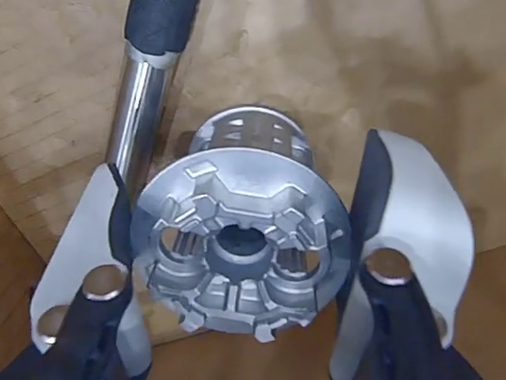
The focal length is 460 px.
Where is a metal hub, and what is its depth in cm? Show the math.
Pixel: (240, 237)
Endpoints: (175, 162), (324, 306)
Size in pixels = sqrt((324 - 175)**2 + (306 - 162)**2) = 207 px
Real size ~ 5.3 cm
Distance = focal length * real size / size in pixels = 460 * 5.3 / 207 = 11.8 cm
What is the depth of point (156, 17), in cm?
13.5
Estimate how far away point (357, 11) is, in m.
0.148
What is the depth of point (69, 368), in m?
0.074
